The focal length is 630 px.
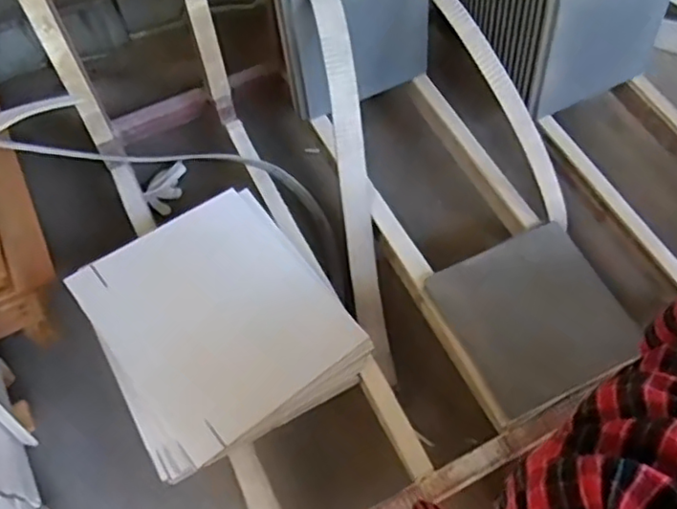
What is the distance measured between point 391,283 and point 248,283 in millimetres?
332

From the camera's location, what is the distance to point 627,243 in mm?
1304

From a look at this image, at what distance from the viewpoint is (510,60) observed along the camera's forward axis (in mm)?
1508

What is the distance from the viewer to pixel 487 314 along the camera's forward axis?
1178 millimetres

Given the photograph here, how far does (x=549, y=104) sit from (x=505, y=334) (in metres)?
0.85

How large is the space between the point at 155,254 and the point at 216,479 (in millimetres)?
444

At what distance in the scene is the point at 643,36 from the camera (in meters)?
1.68

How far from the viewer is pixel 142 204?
1370 millimetres

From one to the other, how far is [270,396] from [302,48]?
27.21 inches

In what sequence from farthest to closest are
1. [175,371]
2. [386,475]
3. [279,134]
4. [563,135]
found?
[279,134]
[563,135]
[386,475]
[175,371]

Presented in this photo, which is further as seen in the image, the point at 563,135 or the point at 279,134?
the point at 279,134

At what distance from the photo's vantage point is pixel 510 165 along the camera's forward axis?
1.43 meters

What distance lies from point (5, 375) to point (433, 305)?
825 mm

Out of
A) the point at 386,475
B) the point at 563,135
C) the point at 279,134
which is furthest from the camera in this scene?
the point at 279,134

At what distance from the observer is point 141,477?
117.7 centimetres

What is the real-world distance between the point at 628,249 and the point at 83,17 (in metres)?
1.46

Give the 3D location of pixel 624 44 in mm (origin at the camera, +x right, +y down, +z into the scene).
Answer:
(753, -552, 1669)

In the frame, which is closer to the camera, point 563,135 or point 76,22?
point 563,135

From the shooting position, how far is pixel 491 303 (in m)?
1.19

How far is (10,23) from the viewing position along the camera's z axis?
166.7cm

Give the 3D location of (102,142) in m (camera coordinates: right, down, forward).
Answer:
(-0.493, -0.235, 1.327)

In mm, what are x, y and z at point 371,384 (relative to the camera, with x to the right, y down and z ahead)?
(59, 232, 1137)

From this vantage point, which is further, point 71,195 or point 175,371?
point 71,195
